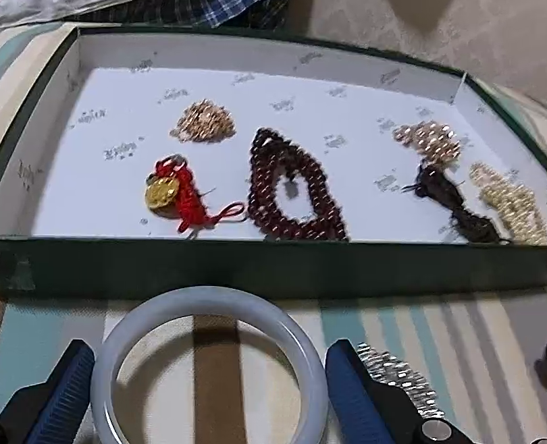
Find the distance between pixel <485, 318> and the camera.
about 18.2cm
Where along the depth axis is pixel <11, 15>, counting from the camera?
about 44.7cm
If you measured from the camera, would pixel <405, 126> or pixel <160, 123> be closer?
pixel <160, 123>
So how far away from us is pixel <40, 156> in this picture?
about 19.0cm
